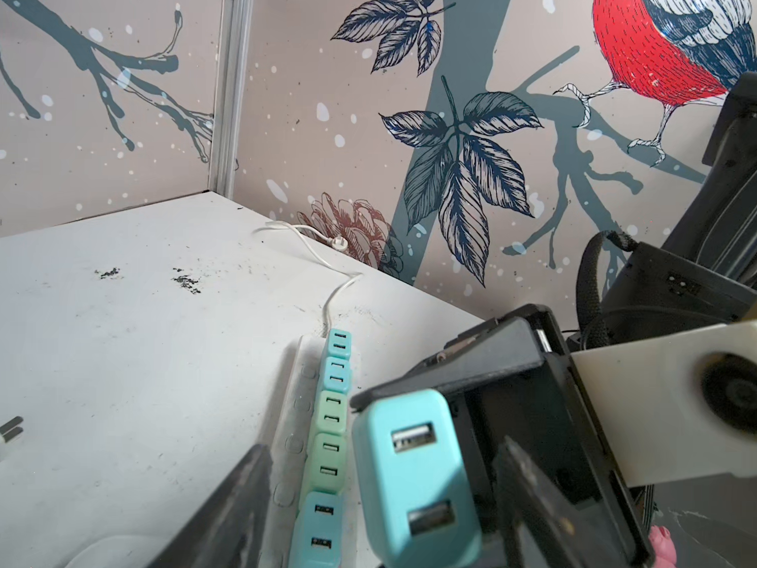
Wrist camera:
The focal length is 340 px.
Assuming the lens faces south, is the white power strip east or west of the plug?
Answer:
East
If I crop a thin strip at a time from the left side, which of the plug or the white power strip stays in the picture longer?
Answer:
The plug
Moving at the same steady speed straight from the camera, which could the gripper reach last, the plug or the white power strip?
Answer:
The white power strip
